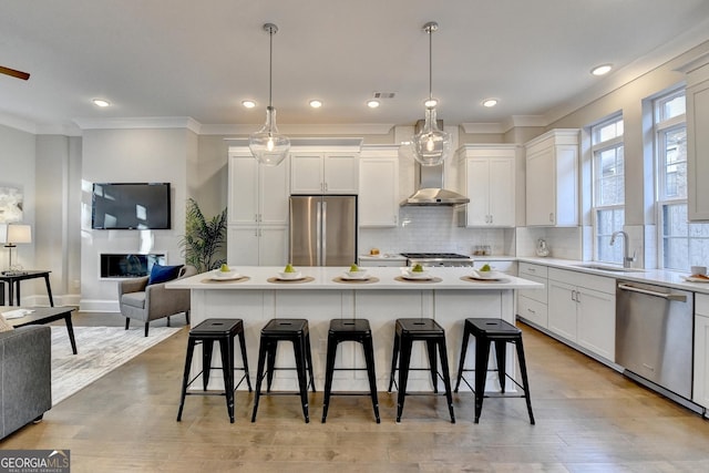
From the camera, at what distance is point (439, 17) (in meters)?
2.58

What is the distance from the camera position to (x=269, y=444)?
1945 mm

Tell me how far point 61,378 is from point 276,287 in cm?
219

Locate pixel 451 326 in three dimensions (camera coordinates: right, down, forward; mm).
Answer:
(763, 707, 2576)

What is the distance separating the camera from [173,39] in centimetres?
287

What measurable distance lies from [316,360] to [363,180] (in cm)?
299

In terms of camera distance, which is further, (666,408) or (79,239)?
(79,239)

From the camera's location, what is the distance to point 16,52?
10.1ft

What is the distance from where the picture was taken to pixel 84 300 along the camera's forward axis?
5047 mm

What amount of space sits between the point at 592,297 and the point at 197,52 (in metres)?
4.46

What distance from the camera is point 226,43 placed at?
2936mm

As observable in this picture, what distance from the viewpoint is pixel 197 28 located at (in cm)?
271

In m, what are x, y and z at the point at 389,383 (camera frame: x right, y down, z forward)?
(0.27, 1.16, 2.57)

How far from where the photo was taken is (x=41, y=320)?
2713 millimetres

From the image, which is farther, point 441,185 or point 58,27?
point 441,185

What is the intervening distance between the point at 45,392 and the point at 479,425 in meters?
2.86

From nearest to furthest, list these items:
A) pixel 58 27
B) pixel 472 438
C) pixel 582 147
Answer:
1. pixel 472 438
2. pixel 58 27
3. pixel 582 147

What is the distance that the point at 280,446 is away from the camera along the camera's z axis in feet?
6.31

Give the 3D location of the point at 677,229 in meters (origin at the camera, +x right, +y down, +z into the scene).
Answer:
(3.05, -0.06, 3.09)

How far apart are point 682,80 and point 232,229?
516 cm

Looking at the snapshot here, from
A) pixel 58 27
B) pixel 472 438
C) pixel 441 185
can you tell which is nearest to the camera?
pixel 472 438

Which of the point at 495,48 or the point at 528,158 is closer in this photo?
the point at 495,48

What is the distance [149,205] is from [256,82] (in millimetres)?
2696
